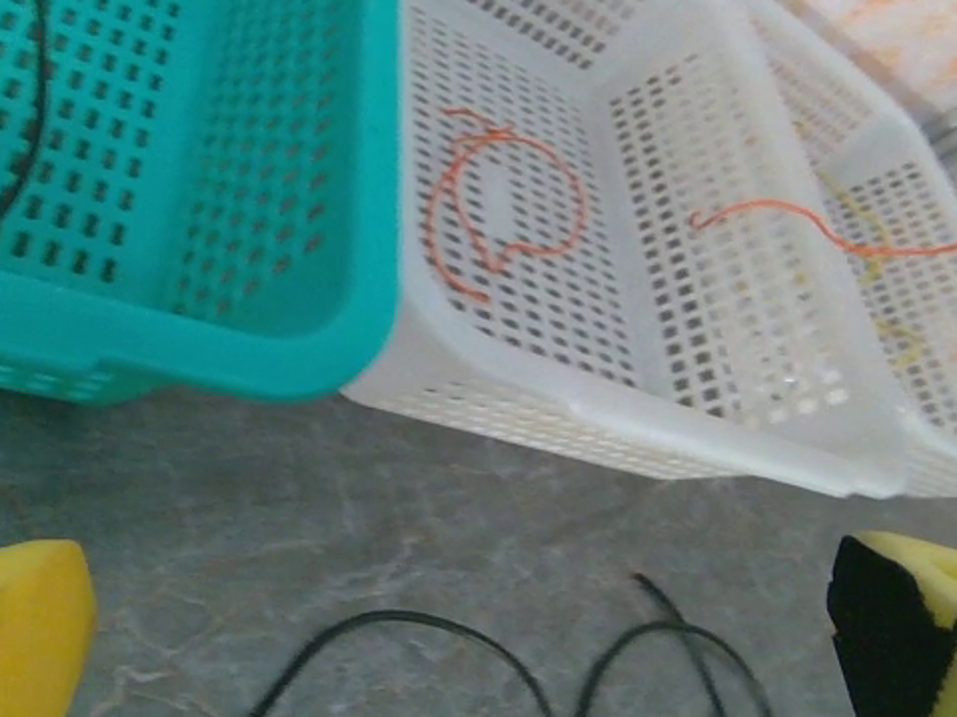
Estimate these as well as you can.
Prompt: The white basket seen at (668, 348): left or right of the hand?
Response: Right.

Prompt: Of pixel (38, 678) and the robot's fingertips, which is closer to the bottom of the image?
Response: Pixel (38, 678).

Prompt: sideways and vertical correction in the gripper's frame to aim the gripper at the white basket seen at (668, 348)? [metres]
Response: Right by 0.112 metres / down by 0.142 metres.

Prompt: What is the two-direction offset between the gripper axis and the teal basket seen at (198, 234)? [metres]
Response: Left by 0.085 metres / down by 0.025 metres.

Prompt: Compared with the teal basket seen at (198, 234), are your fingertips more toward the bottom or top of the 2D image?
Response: Bottom.

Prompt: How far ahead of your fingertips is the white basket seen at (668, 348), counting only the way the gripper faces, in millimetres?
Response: 297 millimetres.

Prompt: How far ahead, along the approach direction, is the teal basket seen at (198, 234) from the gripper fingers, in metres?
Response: 0.168 metres.

